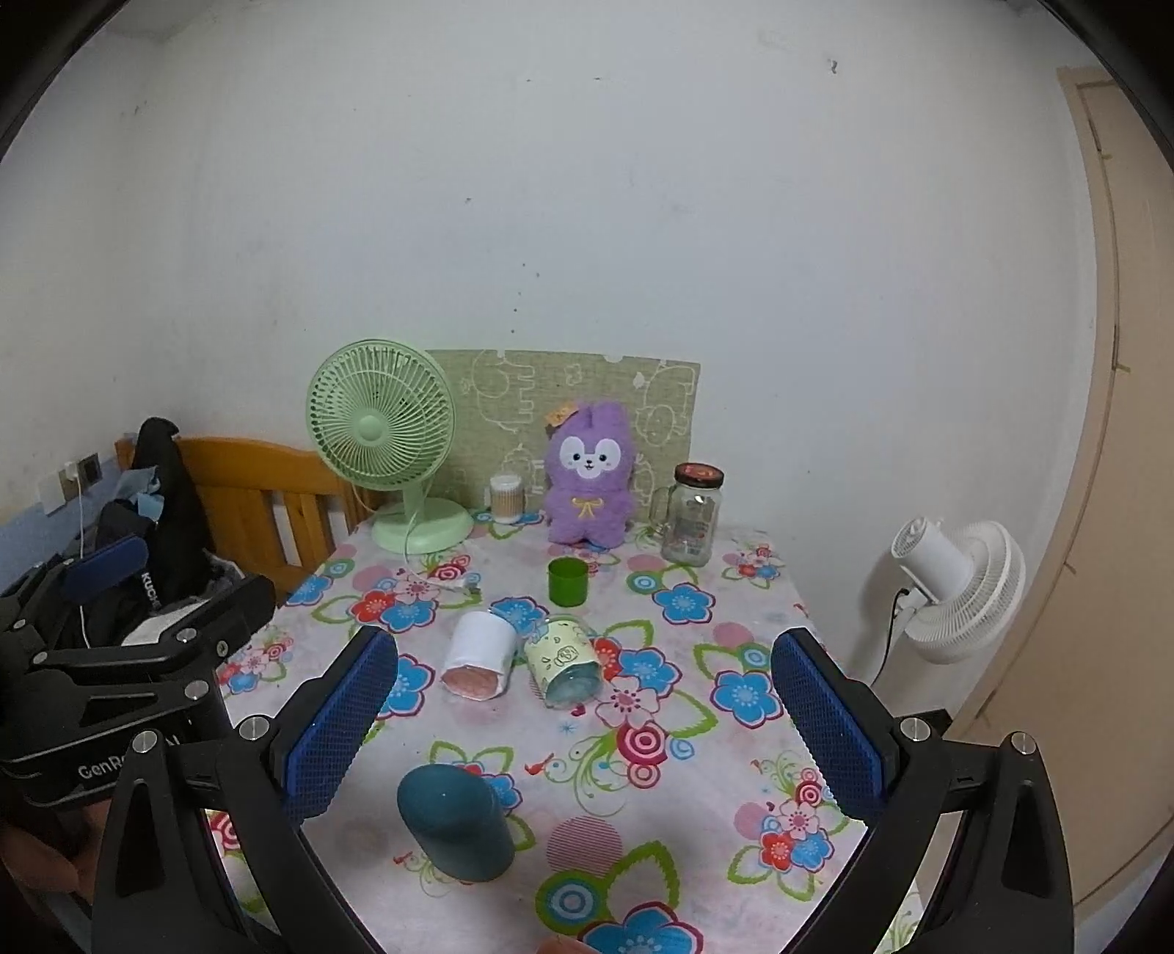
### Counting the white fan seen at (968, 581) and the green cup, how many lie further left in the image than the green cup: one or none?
none

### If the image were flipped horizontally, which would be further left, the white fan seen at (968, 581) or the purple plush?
the white fan

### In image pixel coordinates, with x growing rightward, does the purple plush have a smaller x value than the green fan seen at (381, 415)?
no

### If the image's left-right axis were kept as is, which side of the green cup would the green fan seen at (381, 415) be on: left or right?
left

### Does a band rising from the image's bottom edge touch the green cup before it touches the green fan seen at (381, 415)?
yes

